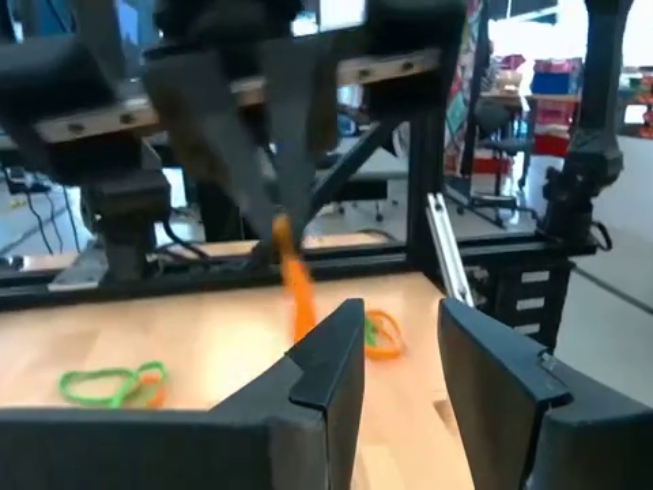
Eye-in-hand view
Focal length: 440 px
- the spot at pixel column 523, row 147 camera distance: 141 in
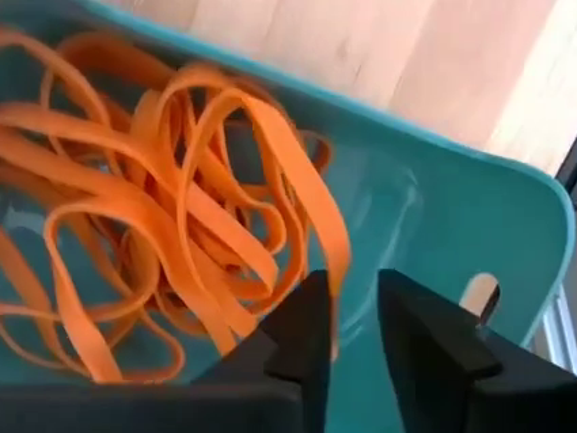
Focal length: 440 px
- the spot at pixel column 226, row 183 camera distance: 4 in
